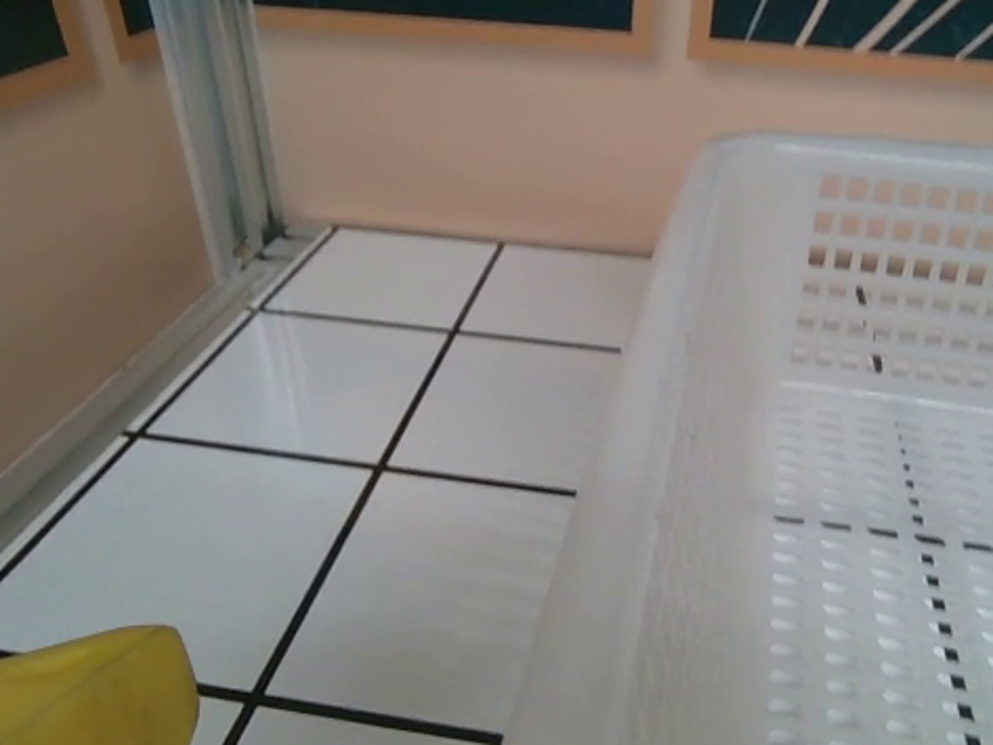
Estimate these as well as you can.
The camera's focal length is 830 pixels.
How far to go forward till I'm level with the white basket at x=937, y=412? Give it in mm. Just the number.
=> 232
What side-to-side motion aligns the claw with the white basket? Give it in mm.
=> right: 142
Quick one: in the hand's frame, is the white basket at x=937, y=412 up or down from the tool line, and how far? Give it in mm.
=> down: 98
